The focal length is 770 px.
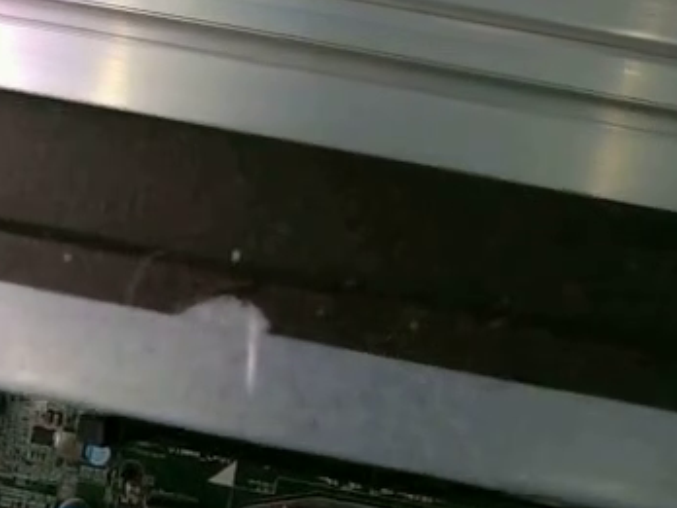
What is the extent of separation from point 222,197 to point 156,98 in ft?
0.589

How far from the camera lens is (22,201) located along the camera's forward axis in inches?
1.80

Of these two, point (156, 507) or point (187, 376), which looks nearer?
point (187, 376)

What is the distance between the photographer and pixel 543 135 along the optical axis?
0.733 ft

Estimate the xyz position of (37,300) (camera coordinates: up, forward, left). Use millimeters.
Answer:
(-3, 46, 19)

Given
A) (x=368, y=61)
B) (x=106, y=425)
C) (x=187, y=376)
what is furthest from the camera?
(x=368, y=61)

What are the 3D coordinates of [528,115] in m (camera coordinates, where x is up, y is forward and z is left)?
(0.039, 0.223, -0.053)

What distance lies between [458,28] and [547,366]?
0.613ft

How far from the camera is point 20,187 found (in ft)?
0.150

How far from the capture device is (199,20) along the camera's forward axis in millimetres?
215

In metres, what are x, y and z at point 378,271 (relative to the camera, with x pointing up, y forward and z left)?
(-0.001, 0.049, -0.002)

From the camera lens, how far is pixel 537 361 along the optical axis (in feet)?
0.161

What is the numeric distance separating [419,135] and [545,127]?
1.39 inches

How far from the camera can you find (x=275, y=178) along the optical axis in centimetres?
4.9

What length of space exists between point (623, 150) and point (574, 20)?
0.039 m

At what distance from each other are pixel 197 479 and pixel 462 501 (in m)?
0.067

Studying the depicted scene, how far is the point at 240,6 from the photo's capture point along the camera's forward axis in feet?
0.708

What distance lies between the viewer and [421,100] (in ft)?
0.726

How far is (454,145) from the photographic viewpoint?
0.222 m

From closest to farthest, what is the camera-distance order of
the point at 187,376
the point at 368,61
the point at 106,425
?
1. the point at 187,376
2. the point at 106,425
3. the point at 368,61

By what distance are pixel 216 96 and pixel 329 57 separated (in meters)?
0.034

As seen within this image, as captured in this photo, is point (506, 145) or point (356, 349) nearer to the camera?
point (356, 349)
